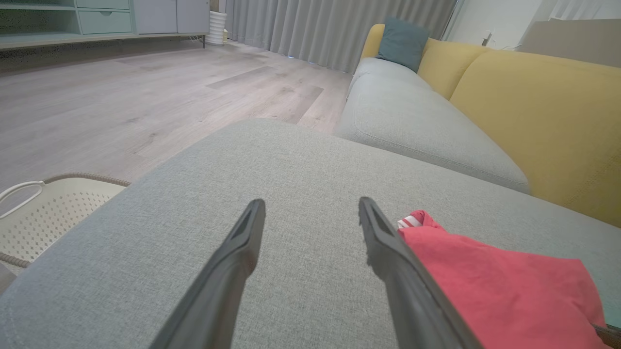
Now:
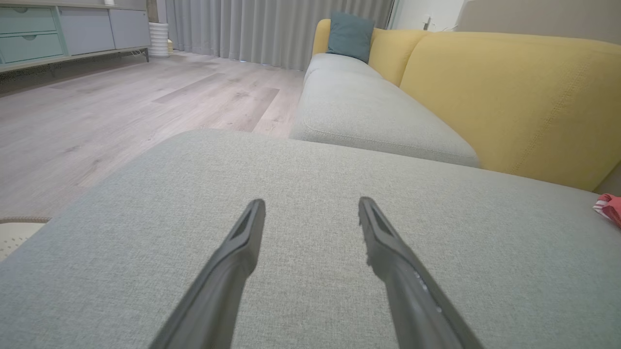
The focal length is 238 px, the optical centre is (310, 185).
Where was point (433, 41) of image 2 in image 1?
[492, 59]
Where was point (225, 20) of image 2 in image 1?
[280, 16]
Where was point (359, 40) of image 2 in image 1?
[411, 49]
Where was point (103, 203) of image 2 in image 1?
[186, 173]
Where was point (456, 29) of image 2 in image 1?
[518, 49]
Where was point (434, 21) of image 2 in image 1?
[495, 38]
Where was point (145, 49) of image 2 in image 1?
[203, 36]
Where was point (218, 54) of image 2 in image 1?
[268, 48]
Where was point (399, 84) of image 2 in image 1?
[449, 98]
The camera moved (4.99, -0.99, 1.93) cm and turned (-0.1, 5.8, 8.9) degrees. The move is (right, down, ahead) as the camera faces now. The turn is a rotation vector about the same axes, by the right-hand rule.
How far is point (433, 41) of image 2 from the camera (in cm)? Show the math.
In image 1: (492, 59)
Lens distortion: too large to triangulate
Depth by eye ≈ 121.1 cm
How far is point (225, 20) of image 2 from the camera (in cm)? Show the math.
In image 1: (280, 16)
Lens distortion: small
Without the rotation = (280, 16) rotated by (0.1, -5.8, -8.9) degrees = (228, 20)
Disparity in x = 228 - 225 = 3 px, too small to triangulate
Depth by eye ≈ 319.4 cm
